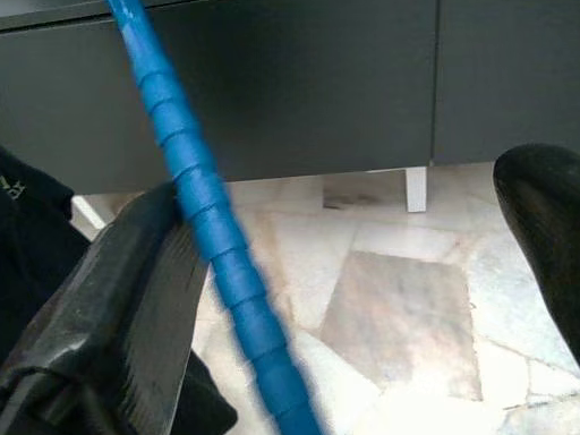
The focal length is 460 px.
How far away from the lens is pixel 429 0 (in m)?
0.51

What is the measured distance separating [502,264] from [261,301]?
95.0 centimetres

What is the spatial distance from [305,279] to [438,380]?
0.35 m

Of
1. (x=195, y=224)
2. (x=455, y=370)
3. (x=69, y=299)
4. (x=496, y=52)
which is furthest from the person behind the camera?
(x=455, y=370)

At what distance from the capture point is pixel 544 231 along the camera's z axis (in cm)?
8.0

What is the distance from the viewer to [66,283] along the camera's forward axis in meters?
0.07

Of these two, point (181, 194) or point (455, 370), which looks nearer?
point (181, 194)

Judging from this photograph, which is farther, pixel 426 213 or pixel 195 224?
pixel 426 213

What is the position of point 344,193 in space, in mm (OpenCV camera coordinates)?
(142, -62, 1170)

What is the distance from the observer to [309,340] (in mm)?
905

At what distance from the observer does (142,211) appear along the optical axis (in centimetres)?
7.9

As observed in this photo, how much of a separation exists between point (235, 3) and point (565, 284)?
21.64 inches

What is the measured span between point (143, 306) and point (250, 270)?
0.02m

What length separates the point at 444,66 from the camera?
56.7 cm

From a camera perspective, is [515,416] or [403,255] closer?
[515,416]

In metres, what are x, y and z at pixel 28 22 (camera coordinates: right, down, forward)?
(-0.329, -0.247, 0.607)

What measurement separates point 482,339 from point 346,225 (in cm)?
40.3

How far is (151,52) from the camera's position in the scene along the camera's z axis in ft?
0.34

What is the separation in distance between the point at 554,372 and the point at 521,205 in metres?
0.82

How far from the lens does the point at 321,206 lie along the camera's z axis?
1.16 m

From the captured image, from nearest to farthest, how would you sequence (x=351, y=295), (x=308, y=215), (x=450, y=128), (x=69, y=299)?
(x=69, y=299), (x=450, y=128), (x=351, y=295), (x=308, y=215)

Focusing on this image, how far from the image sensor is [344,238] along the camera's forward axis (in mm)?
1063

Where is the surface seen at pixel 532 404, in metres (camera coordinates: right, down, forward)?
(0.397, 0.306, 0.721)
